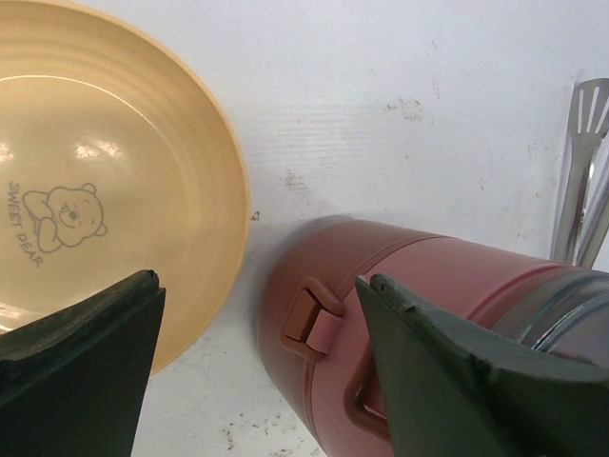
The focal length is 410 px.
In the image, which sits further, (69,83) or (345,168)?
(345,168)

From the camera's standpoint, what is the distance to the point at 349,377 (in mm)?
173

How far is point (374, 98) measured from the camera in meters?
0.316

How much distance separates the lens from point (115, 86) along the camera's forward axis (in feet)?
0.697

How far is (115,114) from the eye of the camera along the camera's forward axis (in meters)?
0.216

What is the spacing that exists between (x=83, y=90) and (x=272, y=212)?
13.6cm

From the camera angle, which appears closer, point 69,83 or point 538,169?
point 69,83

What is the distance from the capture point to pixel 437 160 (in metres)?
0.364

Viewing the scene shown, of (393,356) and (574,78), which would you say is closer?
(393,356)

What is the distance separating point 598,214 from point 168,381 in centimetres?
51.1

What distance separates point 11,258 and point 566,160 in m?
0.527

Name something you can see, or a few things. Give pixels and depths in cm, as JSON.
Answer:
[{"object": "side latch", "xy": [314, 315], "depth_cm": 19.7}, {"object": "box wall", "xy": [428, 276], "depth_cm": 17.6}]

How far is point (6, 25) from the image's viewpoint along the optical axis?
177 mm

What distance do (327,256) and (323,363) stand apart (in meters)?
0.064

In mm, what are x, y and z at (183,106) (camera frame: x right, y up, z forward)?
(-68, 68, 226)

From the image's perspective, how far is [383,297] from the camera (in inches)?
5.13

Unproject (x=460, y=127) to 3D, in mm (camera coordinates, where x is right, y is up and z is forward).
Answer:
(136, 89, 372)

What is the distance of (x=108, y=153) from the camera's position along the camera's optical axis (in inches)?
8.58
